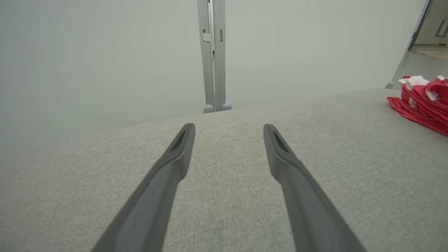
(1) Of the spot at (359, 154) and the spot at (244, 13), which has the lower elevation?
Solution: the spot at (359, 154)
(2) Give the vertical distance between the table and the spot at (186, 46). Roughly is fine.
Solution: 92 millimeters
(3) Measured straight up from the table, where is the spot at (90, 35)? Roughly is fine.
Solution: 138 millimeters
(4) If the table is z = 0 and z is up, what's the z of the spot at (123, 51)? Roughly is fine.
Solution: 90 millimeters
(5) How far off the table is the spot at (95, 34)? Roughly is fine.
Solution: 142 millimeters
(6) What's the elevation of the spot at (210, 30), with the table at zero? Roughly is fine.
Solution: 134 millimeters
